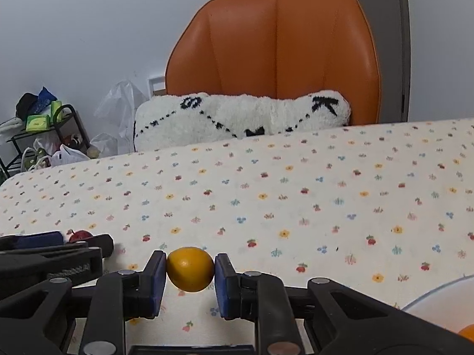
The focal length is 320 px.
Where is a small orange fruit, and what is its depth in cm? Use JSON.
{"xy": [190, 269], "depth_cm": 13.4}
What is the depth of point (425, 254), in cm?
16.8
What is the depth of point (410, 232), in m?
0.186
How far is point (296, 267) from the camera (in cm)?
19.6
